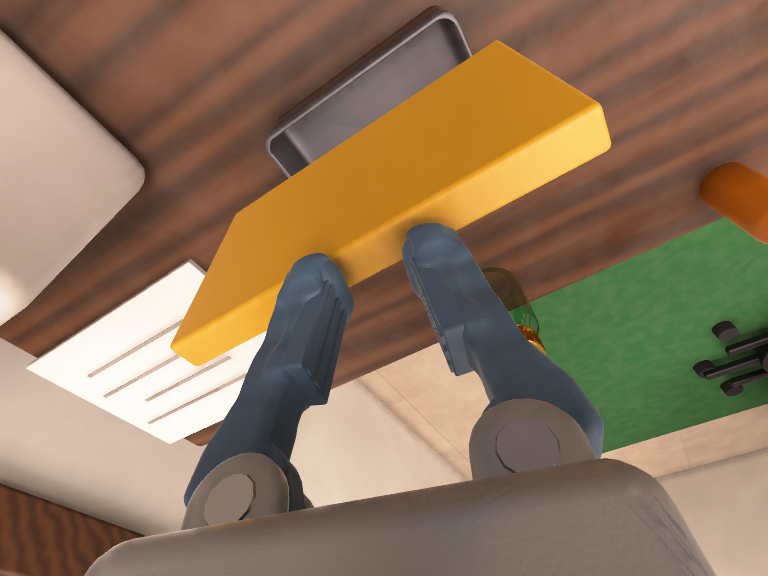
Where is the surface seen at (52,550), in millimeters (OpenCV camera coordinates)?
(-490, 388, 600)

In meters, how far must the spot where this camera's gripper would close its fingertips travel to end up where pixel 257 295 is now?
0.042

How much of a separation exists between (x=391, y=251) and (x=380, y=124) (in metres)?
0.088

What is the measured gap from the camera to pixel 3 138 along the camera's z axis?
0.777 ft

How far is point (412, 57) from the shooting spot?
295 millimetres

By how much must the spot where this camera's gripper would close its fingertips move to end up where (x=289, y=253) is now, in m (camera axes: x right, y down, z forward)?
(-0.031, -0.007, 0.019)

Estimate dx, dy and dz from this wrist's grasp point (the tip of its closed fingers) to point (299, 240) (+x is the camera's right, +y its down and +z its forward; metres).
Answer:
(-0.028, -0.012, 0.022)

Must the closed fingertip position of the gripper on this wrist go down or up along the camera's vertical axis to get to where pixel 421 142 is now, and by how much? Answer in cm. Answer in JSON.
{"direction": "up", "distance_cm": 4.6}

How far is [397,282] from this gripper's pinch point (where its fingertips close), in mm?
309

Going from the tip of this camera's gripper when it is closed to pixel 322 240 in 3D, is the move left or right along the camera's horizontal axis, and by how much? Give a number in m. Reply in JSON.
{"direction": "left", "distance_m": 0.018}

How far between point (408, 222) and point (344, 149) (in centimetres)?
9.0

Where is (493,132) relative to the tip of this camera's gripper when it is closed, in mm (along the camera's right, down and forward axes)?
(34, -40, -5)

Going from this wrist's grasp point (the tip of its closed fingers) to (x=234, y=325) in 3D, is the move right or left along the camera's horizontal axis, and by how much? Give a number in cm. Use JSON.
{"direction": "left", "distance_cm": 4.9}

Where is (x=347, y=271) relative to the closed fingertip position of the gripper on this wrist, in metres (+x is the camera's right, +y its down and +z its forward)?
(-0.009, 0.000, 0.004)

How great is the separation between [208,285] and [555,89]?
143mm

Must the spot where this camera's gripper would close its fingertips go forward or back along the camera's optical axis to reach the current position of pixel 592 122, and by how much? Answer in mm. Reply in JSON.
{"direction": "back", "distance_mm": 22}

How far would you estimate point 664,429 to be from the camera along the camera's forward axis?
2.012m

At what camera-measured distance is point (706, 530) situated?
210.3 centimetres

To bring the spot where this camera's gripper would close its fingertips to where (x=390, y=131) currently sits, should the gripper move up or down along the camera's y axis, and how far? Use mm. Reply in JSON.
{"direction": "up", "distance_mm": 60}

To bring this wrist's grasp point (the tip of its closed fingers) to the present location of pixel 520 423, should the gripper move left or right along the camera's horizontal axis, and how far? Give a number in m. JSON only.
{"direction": "right", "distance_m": 0.024}
